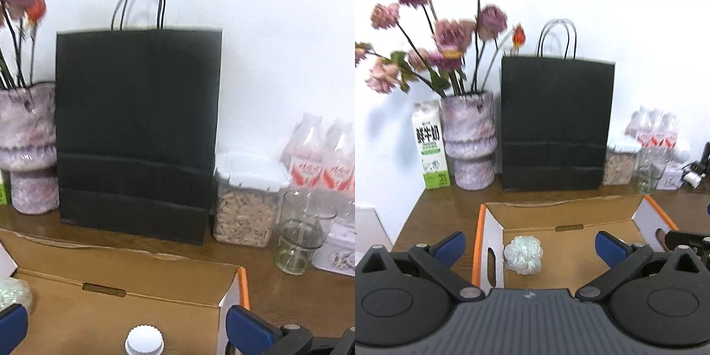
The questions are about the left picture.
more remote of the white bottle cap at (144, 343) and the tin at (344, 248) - The tin
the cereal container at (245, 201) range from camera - 18.1 in
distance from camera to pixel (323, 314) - 14.0 in
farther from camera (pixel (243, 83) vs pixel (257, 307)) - Pixel (243, 83)
